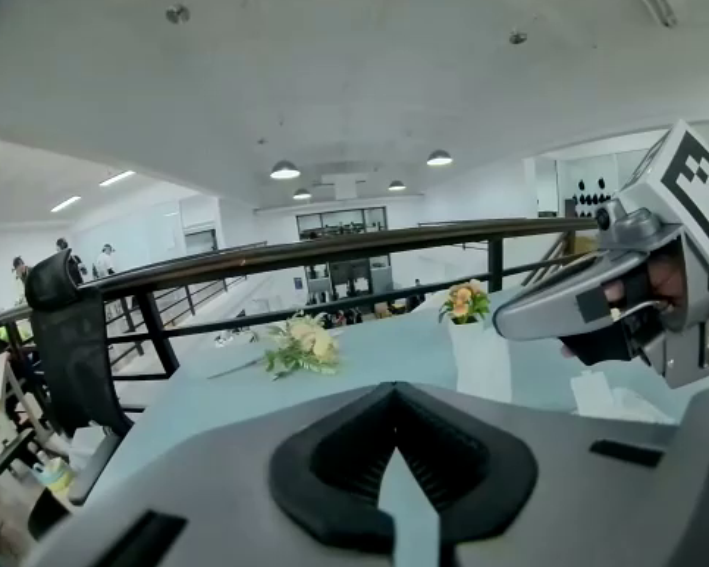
How far into the scene is point (571, 348), counting from the camera (metres)? Number only. 0.11
Find the distance between point (250, 410) and the camera. Use metres. Number only. 0.37
Distance of point (530, 110) from the lens (metres)? Number only. 2.18
